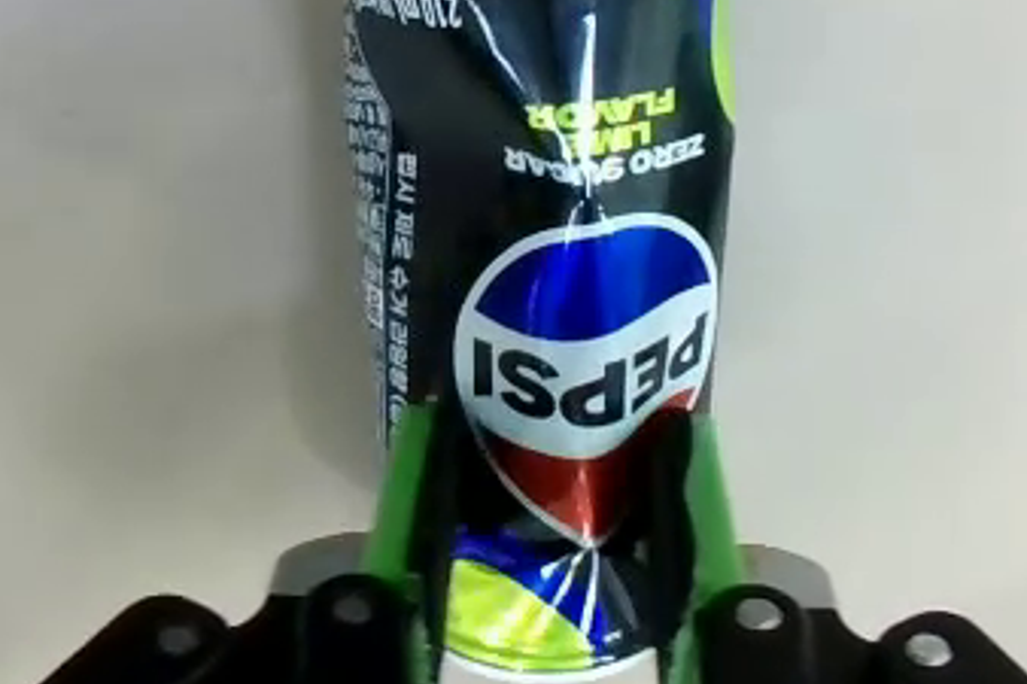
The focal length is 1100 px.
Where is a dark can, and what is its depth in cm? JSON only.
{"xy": [539, 62], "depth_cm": 13.3}
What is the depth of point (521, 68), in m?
0.133
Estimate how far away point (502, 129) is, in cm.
13.5
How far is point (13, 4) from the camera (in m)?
0.164
